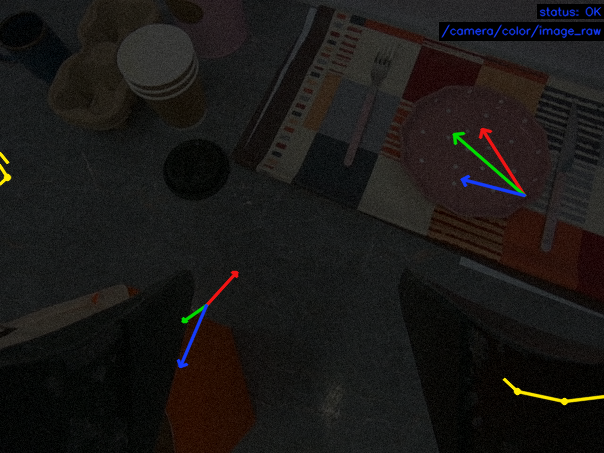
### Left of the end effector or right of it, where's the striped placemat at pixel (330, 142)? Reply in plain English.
Relative to the gripper, the striped placemat at pixel (330, 142) is on the right.

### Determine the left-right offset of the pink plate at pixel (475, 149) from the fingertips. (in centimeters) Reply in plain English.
Taken left-right from the claw, the pink plate at pixel (475, 149) is located 24.0 centimeters to the right.

